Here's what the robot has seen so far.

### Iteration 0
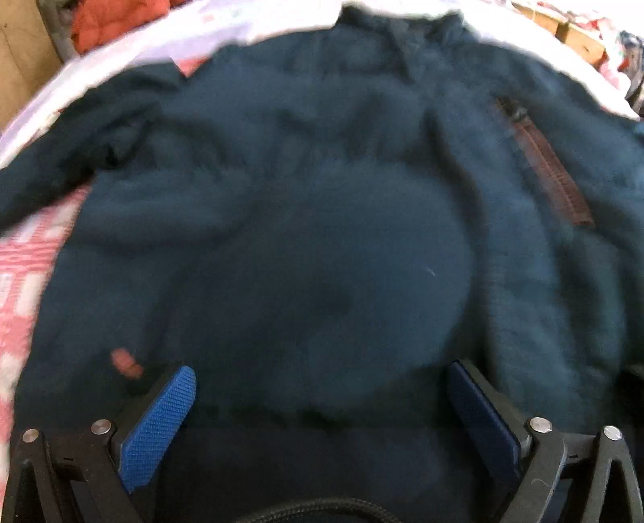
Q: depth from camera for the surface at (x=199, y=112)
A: ~14.0 centimeters
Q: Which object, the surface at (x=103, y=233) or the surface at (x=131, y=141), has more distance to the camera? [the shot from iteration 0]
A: The surface at (x=131, y=141)

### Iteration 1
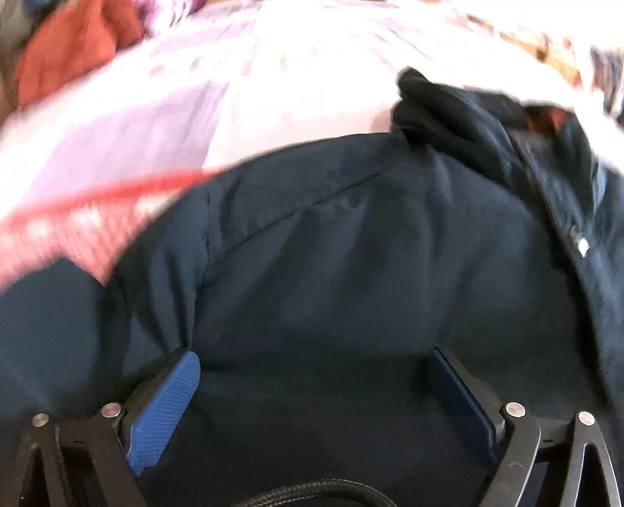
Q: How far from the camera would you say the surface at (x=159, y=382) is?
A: ~7.1 centimeters

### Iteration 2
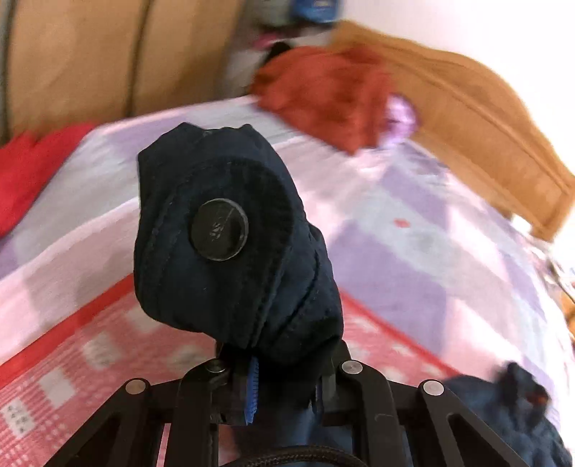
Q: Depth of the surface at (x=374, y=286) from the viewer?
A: ~35.0 centimeters
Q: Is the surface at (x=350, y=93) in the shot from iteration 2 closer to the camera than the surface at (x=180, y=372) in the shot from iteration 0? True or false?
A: False
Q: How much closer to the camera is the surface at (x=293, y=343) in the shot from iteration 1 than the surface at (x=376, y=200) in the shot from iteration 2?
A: 40.9 centimeters

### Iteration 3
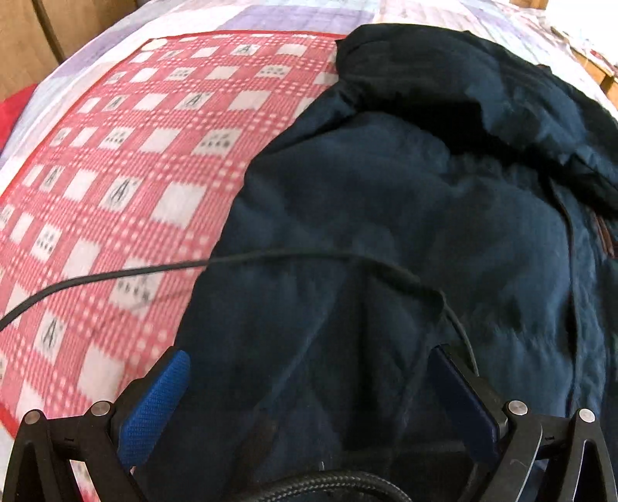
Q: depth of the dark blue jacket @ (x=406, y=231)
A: ~12.8 centimeters
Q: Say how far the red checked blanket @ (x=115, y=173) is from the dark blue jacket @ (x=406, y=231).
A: ~24.5 centimeters

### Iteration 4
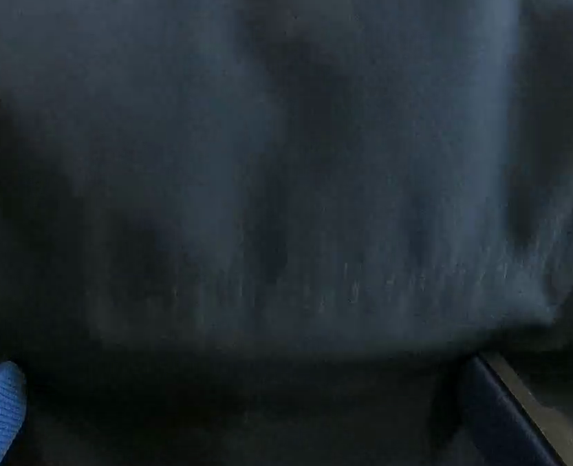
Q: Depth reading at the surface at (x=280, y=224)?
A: ~9.1 centimeters
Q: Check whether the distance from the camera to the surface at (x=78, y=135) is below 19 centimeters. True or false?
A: True
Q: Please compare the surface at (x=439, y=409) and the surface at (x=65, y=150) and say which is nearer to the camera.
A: The surface at (x=65, y=150)
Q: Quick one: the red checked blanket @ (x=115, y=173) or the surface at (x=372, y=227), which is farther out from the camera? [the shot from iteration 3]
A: The red checked blanket @ (x=115, y=173)
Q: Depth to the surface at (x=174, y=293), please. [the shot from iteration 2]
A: ~7.0 centimeters
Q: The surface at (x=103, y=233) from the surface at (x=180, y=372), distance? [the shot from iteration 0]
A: ~8.7 centimeters
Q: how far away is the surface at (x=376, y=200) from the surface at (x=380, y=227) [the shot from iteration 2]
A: ~9.4 centimeters
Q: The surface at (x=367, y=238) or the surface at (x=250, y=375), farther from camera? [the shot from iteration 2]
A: The surface at (x=367, y=238)
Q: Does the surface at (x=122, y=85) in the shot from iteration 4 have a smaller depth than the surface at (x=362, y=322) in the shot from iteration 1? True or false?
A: True
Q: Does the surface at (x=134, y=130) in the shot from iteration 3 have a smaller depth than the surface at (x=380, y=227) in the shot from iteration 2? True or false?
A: True
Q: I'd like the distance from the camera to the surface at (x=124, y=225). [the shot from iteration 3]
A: ~15.0 centimeters
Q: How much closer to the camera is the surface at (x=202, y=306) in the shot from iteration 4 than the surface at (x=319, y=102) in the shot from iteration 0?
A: 5.0 centimeters
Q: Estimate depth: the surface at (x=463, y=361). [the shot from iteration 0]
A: ~9.0 centimeters
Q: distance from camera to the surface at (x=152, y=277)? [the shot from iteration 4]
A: ~8.9 centimeters
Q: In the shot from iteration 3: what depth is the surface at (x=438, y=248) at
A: ~12.3 centimeters
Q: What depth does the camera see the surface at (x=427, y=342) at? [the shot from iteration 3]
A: ~10.2 centimeters
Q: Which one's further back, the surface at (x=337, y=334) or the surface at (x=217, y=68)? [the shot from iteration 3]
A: The surface at (x=217, y=68)
